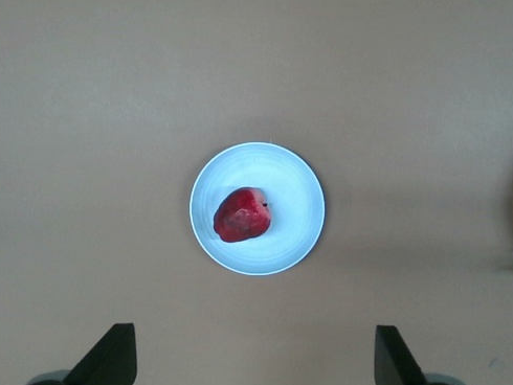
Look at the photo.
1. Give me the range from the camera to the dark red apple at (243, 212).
21.9 inches
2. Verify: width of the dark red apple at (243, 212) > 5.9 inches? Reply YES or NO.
NO
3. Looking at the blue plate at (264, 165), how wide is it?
7.8 inches
